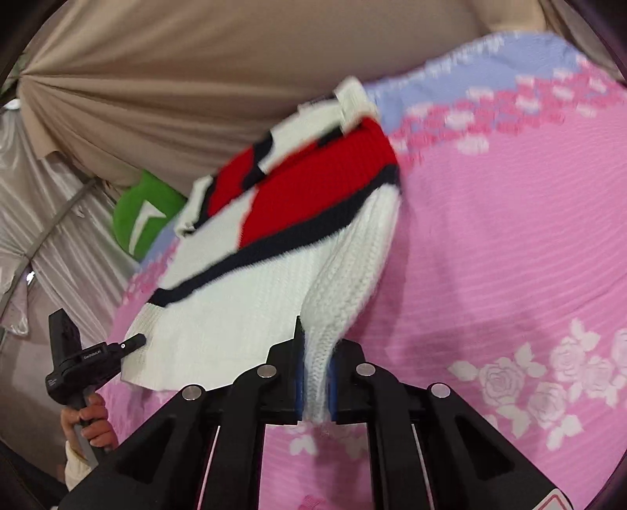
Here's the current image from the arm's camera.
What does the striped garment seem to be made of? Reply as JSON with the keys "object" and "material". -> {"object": "striped garment", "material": "knitted fabric"}
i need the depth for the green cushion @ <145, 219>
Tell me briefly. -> Roughly 0.747m.
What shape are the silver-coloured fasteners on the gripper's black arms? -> The fasteners look round.
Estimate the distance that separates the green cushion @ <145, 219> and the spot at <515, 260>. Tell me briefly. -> About 1.014m, straight-line.
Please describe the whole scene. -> A black two-fingered gripper is holding part of a white knitted garment with red and black stripes, which lies on a pink sheet with a floral pattern. On the left, a person's hand grips a black handheld device near the garment. Behind them are a tan cloth-covered surface, a green item with a white mark, and some shiny silvery material.
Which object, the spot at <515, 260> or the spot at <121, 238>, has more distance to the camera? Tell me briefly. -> Probably the spot at <121, 238>.
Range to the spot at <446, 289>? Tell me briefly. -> Roughly 0.126m from the viewpoint.
